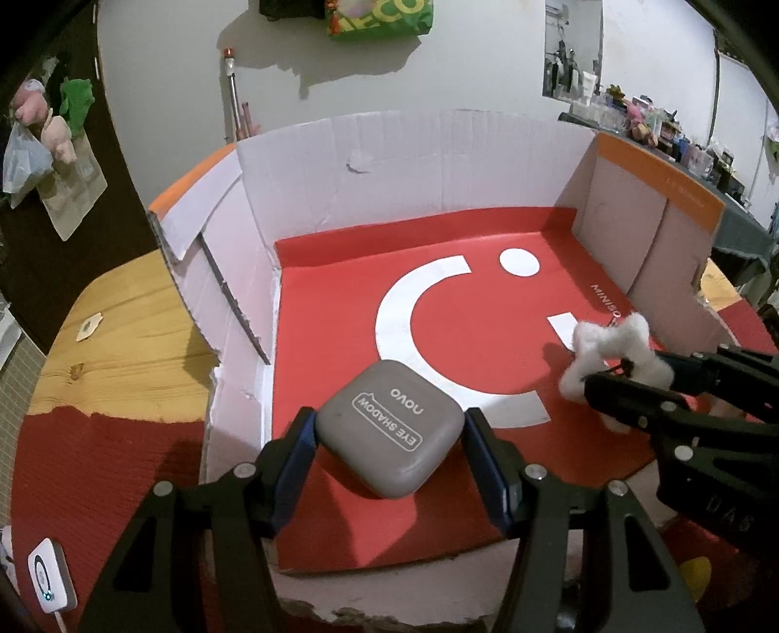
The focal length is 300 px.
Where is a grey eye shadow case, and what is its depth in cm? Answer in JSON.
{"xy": [390, 434], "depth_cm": 10.3}
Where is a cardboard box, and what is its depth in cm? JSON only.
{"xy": [390, 146], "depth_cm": 16.4}
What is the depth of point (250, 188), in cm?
16.3
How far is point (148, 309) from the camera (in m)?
0.222
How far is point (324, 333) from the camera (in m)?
0.176
